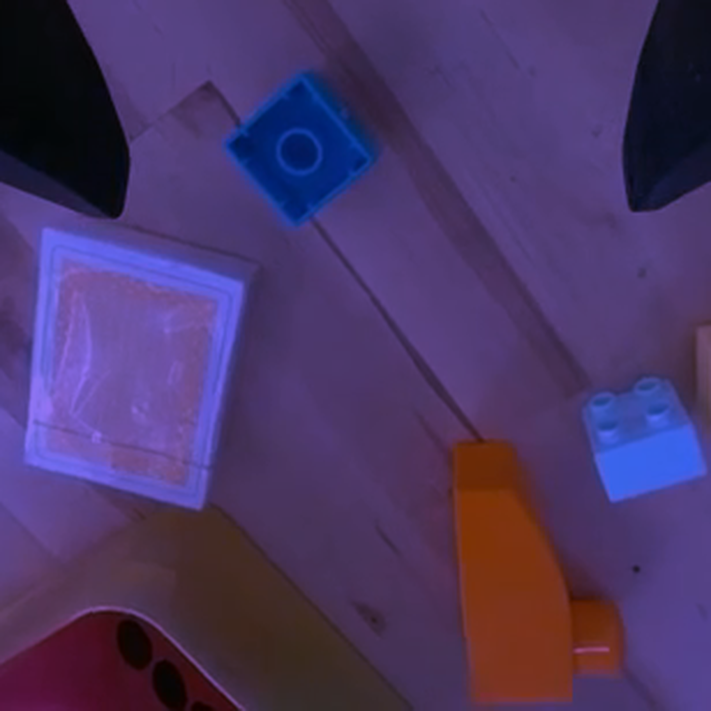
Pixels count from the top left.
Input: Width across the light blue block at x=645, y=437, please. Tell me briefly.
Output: It measures about 3.1 cm.
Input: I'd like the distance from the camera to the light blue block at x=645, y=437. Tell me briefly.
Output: Approximately 23.2 cm.
